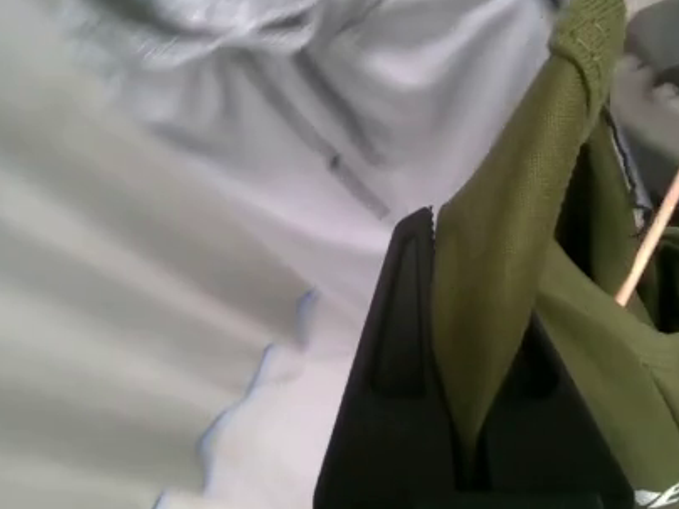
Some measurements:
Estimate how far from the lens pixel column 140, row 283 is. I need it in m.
Pixel column 140, row 283 sits about 1.116 meters away.

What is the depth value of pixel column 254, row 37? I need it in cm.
It's about 37.0 centimeters away.

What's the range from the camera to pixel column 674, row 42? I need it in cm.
Somewhere near 105.5 centimeters.

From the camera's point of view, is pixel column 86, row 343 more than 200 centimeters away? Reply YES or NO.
NO

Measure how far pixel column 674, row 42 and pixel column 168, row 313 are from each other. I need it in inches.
~47.2 inches

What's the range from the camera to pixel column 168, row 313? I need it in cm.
Estimated at 119.3 centimeters.

